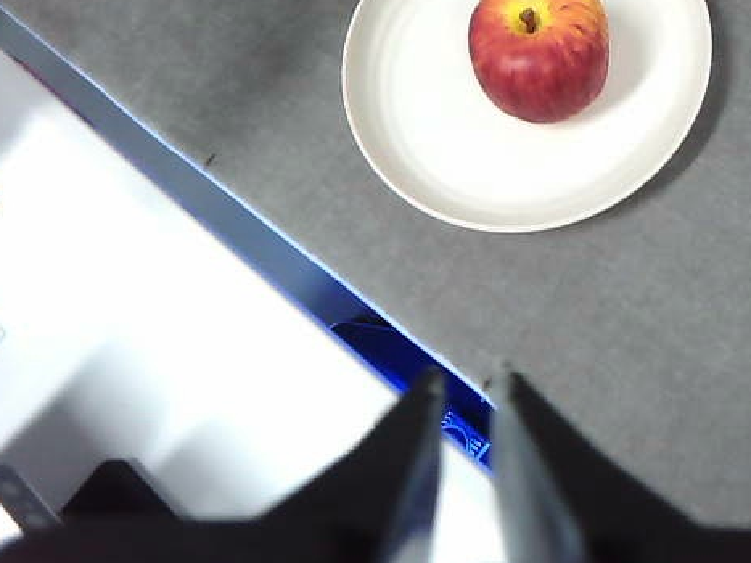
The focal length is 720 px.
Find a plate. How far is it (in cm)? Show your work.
Position in the image: (475, 166)
Opposite edges: (343, 60), (709, 60)
Span in the image = 709 − 343 = 366 px
Actual span ≈ 20.0 cm
Distance from the camera = focal length × actual span ÷ span in the image = 720 × 20.0 ÷ 366 = 39.3 cm
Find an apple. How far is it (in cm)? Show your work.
Position in the image: (539, 28)
Opposite edges: (468, 46), (608, 46)
Span in the image = 608 − 468 = 140 px
Actual span ≈ 6.9 cm
Distance from the camera = focal length × actual span ÷ span in the image = 720 × 6.9 ÷ 140 = 35.5 cm
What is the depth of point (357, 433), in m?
0.39
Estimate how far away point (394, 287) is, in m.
0.40
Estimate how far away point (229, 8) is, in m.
0.46
